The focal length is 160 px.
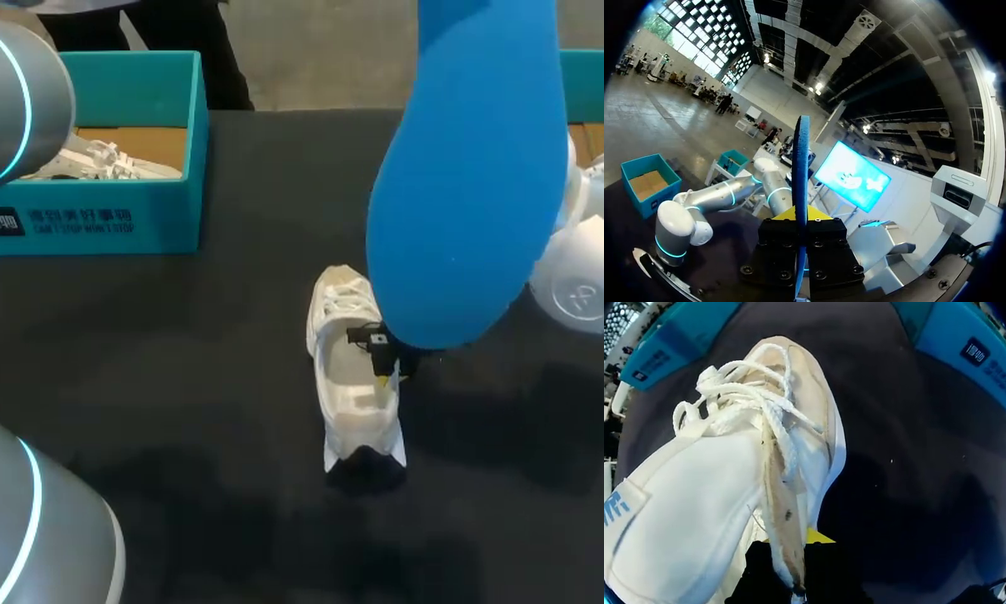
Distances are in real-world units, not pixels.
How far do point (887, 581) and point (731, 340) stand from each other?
0.49 meters

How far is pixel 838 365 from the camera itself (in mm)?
193

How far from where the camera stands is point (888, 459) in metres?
0.16

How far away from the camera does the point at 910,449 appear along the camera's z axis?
0.16m

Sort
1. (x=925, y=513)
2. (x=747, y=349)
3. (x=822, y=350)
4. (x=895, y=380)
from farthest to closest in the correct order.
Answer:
(x=747, y=349)
(x=822, y=350)
(x=895, y=380)
(x=925, y=513)

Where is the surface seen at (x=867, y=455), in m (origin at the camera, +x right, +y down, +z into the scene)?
(0.069, 0.002, 0.167)

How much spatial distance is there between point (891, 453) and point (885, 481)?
0.107 feet

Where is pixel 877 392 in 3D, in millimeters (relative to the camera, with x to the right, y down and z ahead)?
(91, -78, 178)

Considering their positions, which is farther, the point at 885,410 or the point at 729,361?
the point at 729,361

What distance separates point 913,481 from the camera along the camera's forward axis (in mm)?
153

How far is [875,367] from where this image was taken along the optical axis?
7.25 inches

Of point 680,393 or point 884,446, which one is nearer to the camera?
point 884,446

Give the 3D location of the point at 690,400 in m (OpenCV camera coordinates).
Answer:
(-0.211, -0.103, 0.229)

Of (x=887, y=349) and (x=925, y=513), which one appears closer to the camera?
(x=925, y=513)

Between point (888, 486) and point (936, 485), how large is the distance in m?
0.07

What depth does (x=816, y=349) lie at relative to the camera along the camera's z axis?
0.20 metres

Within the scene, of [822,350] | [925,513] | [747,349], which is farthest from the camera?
[747,349]

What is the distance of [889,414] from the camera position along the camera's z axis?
17.0 cm

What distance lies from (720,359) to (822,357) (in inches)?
7.64

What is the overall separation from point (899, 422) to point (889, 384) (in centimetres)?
5.5

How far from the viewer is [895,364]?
181mm

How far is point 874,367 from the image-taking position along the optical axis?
0.18 meters
